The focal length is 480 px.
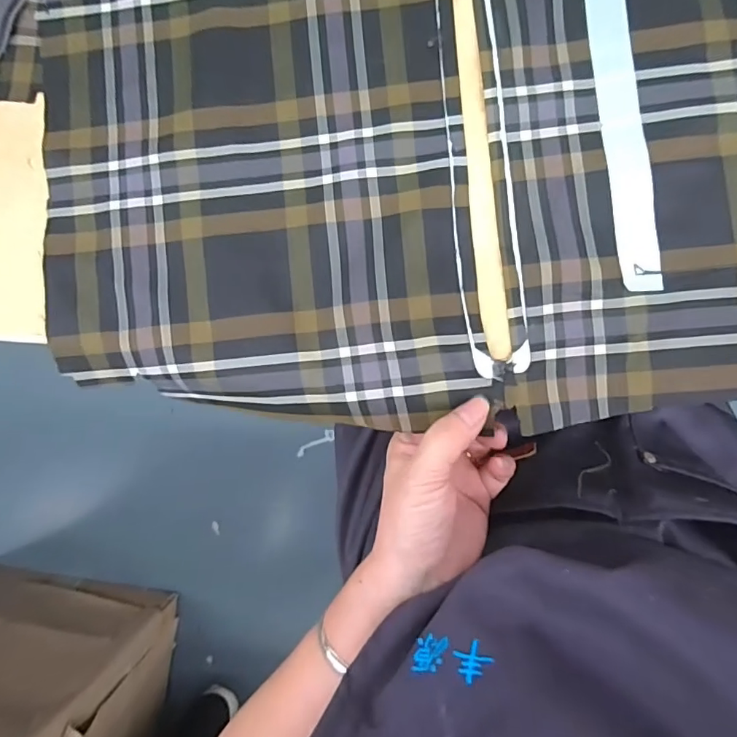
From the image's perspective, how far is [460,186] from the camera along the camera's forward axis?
28.7 centimetres

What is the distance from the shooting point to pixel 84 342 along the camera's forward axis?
0.317 metres

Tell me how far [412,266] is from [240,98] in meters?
0.161

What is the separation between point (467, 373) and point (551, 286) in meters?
0.074

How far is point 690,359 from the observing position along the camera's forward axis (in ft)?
0.905

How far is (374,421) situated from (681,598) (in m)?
0.172

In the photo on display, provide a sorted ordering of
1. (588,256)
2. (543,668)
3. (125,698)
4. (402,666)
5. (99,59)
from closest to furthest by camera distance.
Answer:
1. (543,668)
2. (402,666)
3. (588,256)
4. (99,59)
5. (125,698)

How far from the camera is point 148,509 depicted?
1599 millimetres

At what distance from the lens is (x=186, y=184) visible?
307mm

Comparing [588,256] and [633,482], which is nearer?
[588,256]

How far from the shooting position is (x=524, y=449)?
35.4cm

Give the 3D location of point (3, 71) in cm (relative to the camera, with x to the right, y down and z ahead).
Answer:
(-25.1, -20.6, 32.3)

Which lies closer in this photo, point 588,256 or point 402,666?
point 402,666

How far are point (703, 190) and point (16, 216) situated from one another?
43.9 cm

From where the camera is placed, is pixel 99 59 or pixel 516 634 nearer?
pixel 516 634

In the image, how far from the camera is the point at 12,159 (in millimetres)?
318

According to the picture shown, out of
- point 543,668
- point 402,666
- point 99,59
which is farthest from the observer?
point 99,59

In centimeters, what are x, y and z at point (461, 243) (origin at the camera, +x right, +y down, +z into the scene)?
(5.8, -7.9, 28.8)

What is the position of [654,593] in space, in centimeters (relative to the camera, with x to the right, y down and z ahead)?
(12.0, 9.2, 20.4)

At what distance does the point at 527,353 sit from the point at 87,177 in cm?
30.8

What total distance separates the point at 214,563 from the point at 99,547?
1.126 ft

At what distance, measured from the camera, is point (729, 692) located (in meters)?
0.179

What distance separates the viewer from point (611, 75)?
0.898 ft
